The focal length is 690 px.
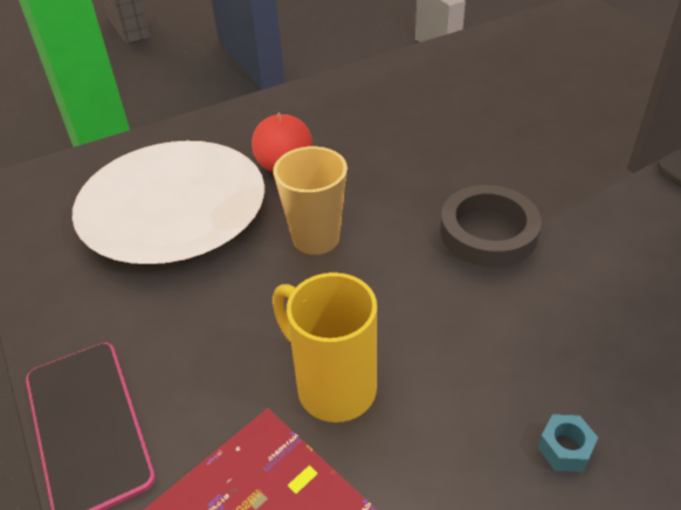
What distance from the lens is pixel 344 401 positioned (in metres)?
0.572

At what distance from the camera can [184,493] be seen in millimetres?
541

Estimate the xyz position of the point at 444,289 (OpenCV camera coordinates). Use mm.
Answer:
(105, 35, 694)

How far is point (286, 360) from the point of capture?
2.098 feet

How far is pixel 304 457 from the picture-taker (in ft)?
1.826

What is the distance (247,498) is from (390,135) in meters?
0.506

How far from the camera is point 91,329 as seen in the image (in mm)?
675

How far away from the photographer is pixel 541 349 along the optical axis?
637 mm

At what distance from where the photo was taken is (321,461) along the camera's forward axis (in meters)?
0.554

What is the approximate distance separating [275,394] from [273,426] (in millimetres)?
41

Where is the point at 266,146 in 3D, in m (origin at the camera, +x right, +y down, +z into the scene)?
(-0.085, -0.125, 0.791)

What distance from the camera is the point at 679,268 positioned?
27.61 inches

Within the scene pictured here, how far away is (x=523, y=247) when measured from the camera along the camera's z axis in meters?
0.701

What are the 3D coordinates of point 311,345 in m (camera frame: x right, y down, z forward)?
(-0.021, 0.068, 0.523)
